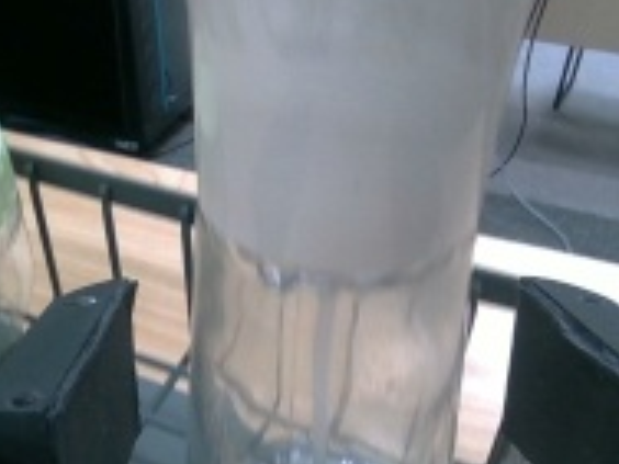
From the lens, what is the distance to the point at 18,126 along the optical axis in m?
1.53

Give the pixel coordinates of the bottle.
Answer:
(337,271)

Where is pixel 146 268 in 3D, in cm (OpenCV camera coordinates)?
(-7.6, 1.7, 32.9)

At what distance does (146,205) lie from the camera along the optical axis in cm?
20.8

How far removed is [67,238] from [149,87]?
1205mm

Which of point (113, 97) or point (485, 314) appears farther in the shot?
point (113, 97)

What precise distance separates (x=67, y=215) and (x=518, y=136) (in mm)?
1605

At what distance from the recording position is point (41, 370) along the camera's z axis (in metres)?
0.07

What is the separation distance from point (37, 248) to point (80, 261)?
2.5 centimetres

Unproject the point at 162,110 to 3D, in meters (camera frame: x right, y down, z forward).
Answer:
(-0.328, -0.268, 1.594)

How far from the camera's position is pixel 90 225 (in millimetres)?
354

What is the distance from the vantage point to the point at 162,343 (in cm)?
29.2

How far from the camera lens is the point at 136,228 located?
1.155 feet

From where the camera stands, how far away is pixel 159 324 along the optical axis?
302 mm

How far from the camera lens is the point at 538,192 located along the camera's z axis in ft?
5.33

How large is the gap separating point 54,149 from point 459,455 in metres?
0.28
